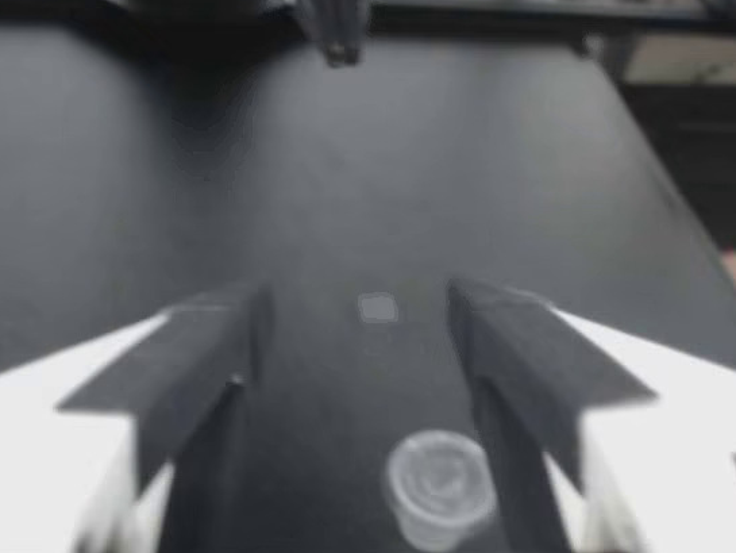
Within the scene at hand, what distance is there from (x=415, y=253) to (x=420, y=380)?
92mm

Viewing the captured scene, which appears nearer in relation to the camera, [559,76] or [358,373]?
[358,373]

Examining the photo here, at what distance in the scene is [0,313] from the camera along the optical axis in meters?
0.423

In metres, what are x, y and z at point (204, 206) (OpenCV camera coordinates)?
(-0.094, -0.041, 0.497)

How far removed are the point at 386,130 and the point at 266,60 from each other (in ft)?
0.382

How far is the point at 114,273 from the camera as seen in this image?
0.450 metres

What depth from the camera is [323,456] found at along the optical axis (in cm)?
38.2

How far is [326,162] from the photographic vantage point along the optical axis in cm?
53.8

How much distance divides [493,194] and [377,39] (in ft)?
0.642

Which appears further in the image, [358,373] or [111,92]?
[111,92]

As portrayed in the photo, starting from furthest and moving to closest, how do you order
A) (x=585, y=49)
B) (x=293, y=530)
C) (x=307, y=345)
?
(x=585, y=49) > (x=307, y=345) > (x=293, y=530)

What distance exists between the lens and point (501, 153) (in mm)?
565

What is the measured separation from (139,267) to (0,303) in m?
0.070

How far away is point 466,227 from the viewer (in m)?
0.505

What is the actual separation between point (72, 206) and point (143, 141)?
0.237ft

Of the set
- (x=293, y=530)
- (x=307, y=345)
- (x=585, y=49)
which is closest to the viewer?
(x=293, y=530)

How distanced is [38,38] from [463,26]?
0.323 metres

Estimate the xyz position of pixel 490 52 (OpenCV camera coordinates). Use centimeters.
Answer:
(9.5, -17.4, 66.4)

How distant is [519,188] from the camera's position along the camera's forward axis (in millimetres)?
538

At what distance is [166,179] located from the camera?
511mm

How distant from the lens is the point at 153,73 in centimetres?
59.3

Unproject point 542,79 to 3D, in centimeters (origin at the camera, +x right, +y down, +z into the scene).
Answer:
(13.0, -14.8, 64.2)
